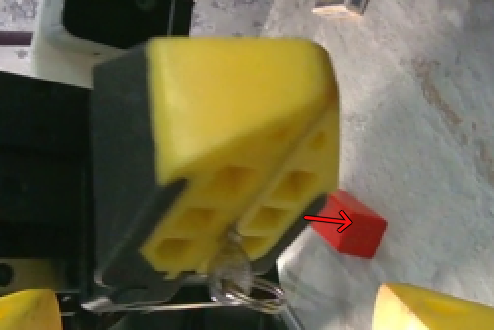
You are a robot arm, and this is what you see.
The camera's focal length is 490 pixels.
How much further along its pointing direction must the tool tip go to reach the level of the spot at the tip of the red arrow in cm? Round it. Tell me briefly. 19 cm from the fingertips.
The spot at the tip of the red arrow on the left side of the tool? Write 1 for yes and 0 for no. 0
